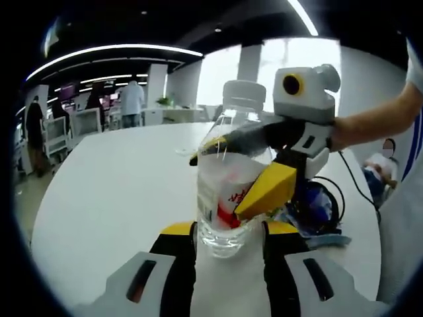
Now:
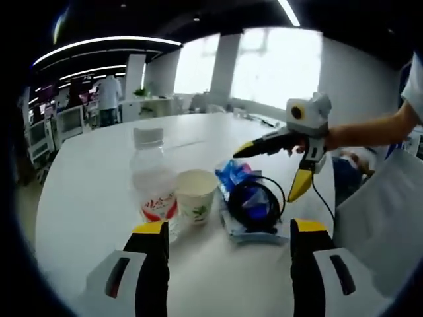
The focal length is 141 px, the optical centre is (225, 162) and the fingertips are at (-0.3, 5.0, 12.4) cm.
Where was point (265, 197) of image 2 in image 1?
[327, 199]
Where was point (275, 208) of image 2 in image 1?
[336, 210]
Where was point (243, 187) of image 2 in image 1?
[305, 188]
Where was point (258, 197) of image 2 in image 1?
[321, 198]
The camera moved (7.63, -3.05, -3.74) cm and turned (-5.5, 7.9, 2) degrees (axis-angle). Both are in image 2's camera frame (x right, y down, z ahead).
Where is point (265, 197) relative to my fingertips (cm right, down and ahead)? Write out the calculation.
Same point in image 1: (327, 199)
Lens distortion: too large to triangulate
Depth by eye ~ 26.6 cm
Right of the camera ~ 8.0 cm
Down from the camera ~ 7.0 cm
From the fingertips = (right, down, depth) - fingertips = (8.0, 7.0, 26.6) - (-0.3, 5.0, 12.4) = (8.3, 2.0, 14.2) cm
Between the fingers? no
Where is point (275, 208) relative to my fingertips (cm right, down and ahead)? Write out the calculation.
Same point in image 1: (336, 210)
Lens distortion: too large to triangulate
Depth by eye ~ 25.3 cm
Right of the camera ~ 9.8 cm
Down from the camera ~ 8.9 cm
From the fingertips = (right, down, depth) - fingertips = (9.8, 8.9, 25.3) - (-0.3, 5.0, 12.4) = (10.1, 3.9, 12.9) cm
Between the fingers? no
